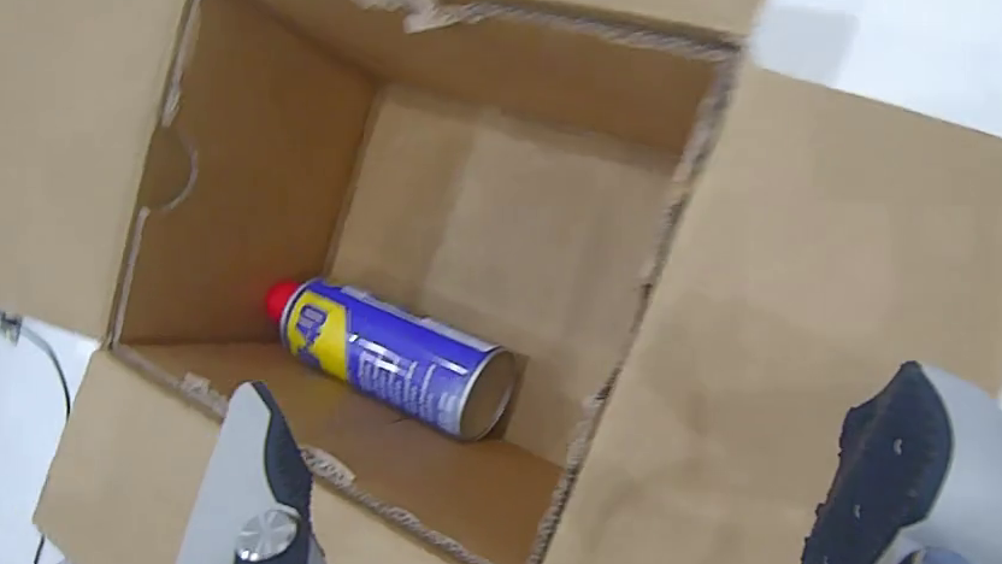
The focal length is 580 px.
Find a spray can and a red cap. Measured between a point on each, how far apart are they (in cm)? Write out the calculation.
Spray can: pixel (426, 368), depth: about 36.4 cm
Red cap: pixel (282, 293), depth: about 42.8 cm
Gap in the image plane: about 13.6 cm
Depth gap = 42.8 - 36.4 = 6.4 cm
Straight-line distance = sqrt(gap in the image plane^2 + depth gap^2) = sqrt(13.6^2 + 6.4^2) = 15.0 cm
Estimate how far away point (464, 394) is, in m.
0.354
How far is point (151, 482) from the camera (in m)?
0.311
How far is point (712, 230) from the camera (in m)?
0.209
